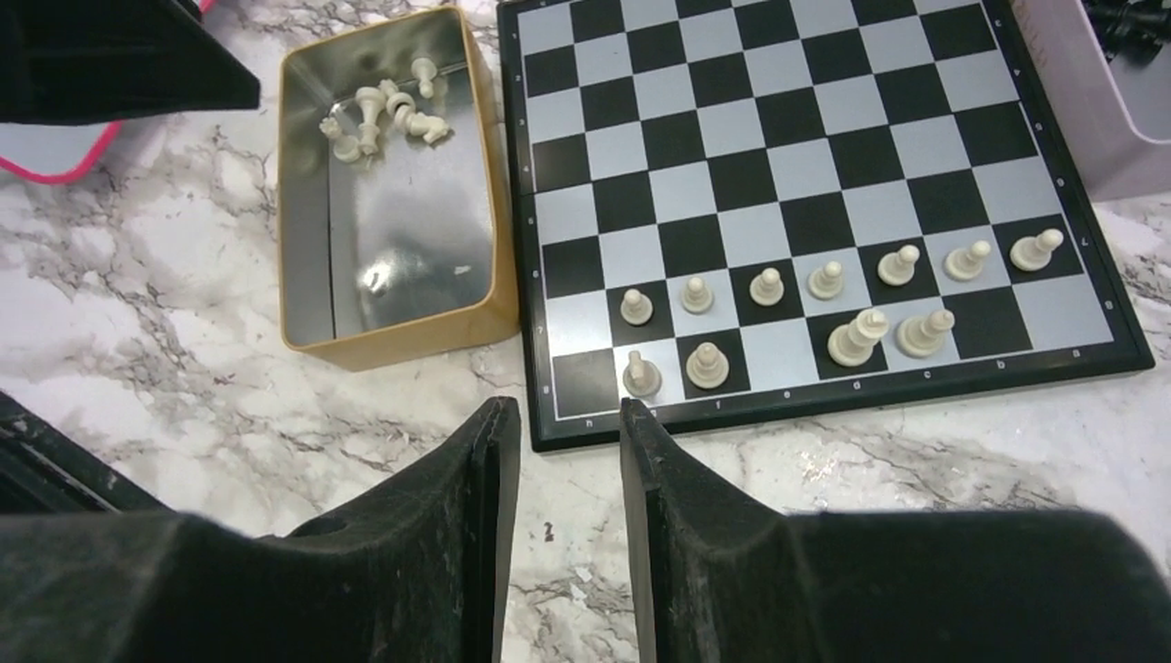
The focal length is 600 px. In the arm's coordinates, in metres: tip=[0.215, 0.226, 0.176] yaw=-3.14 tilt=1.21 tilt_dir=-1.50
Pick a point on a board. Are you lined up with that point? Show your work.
Board: at (786, 134)
Where the gripper would land if lowered straight down: (638, 475)
Offset right in the picture ≈ 0.085 m
Offset up in the picture ≈ 0.173 m
Picture right, in the arm's axes = (cos(yaw), sin(yaw)) = (cos(-3.14), sin(-3.14)) = (-1.000, -0.002)
Picture up, in the arm's axes = (-sin(yaw), cos(yaw)) = (0.002, -1.000)
Move = offset right * picture right + offset up * picture up = 0.085 * (-1.000, -0.002) + 0.173 * (0.002, -1.000) = (-0.085, -0.173) m
Target = tip + move = (0.215, 0.226) + (-0.085, -0.173) = (0.130, 0.053) m
Distance to move = sqrt((-0.085)^2 + (-0.173)^2) = 0.193 m
Lined up (within 0.02 m)? 0.193 >= 0.02, so no
